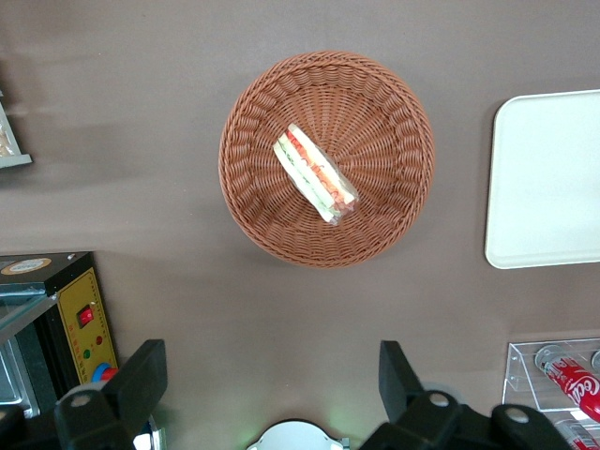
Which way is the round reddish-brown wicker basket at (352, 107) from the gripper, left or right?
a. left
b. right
b.

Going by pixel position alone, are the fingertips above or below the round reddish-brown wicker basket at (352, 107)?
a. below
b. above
a.

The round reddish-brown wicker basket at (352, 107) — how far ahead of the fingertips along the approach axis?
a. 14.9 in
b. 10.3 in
a.

